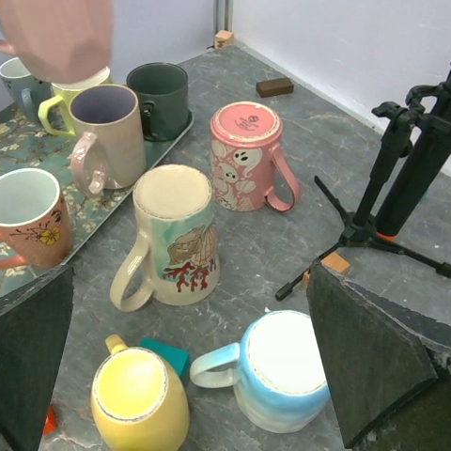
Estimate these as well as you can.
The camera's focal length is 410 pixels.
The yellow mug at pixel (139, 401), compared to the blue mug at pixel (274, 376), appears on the left side in the image.
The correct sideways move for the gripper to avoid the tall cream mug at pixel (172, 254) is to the right.
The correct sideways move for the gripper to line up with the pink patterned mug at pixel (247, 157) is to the right.
